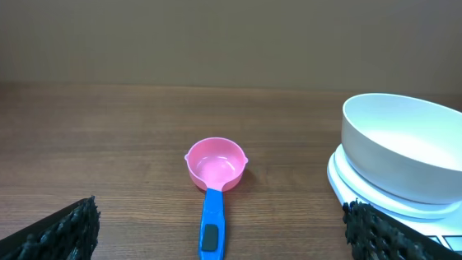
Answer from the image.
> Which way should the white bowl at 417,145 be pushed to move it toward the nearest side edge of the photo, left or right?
right
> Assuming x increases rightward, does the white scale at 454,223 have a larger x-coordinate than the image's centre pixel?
yes
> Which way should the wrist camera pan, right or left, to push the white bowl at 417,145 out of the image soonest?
left
